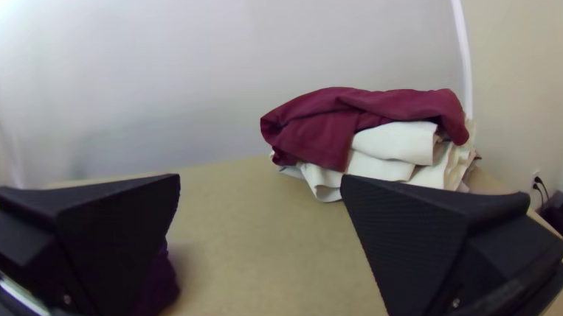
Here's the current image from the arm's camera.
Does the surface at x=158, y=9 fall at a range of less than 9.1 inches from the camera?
No.
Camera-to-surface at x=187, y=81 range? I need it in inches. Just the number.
23.6
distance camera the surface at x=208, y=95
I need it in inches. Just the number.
24.1
